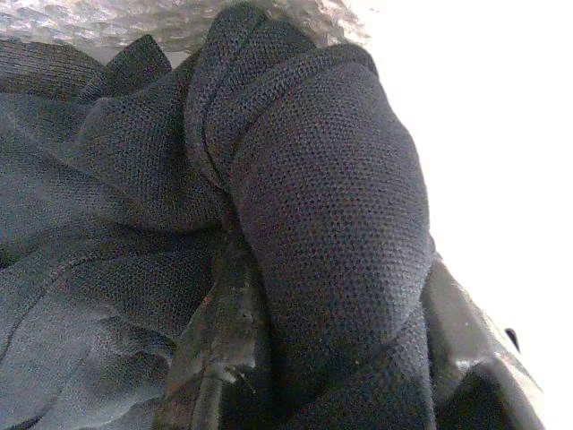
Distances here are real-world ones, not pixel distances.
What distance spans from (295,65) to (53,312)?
3.57 inches

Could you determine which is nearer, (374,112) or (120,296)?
(374,112)

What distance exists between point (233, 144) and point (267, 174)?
13 millimetres

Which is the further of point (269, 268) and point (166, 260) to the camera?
point (166, 260)

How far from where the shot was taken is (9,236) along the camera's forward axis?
0.12 meters

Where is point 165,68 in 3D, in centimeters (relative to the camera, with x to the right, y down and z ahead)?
(-3.5, -4.0, 10.1)

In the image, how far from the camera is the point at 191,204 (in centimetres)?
8.9

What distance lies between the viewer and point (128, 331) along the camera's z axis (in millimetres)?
101

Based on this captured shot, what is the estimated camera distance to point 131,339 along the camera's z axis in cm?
10.3

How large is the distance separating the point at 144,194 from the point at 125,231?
0.067ft

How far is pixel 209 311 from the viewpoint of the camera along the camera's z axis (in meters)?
0.06

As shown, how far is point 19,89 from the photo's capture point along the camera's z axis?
0.11 m

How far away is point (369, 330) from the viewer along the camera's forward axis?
0.05 meters

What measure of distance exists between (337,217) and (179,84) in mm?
51

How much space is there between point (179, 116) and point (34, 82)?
0.06 meters

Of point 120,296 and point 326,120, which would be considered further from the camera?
point 120,296

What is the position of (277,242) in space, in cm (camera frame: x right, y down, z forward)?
(-0.2, 0.5, 5.9)

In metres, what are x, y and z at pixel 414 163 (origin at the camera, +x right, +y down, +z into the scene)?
(0.022, -0.009, 0.063)

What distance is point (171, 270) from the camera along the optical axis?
0.09 metres

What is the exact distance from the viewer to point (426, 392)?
0.172ft
